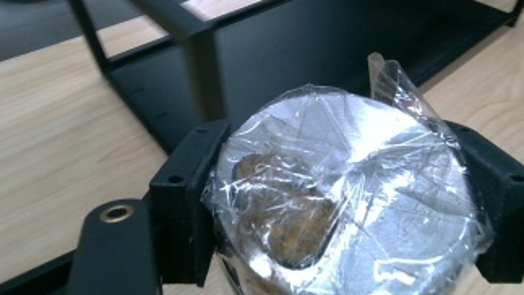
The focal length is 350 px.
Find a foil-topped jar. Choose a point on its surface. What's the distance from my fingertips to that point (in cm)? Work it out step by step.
Where the fingertips would meet: pixel (320, 147), depth ≈ 11.4 cm
Foil-topped jar: pixel (339, 200), depth ≈ 6.8 cm
Ahead = object depth - fingertip depth = 6.8 - 11.4 = -4.6 cm
Right of the fingertips ≈ 0.0 cm
Down from the fingertips ≈ 0.7 cm
Total distance = √(ahead² + right² + down²) = √((-4.6)² + 0.0² + 0.7²) = 4.7 cm
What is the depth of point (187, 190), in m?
0.07
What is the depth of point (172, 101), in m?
0.31
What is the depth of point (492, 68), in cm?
37.7
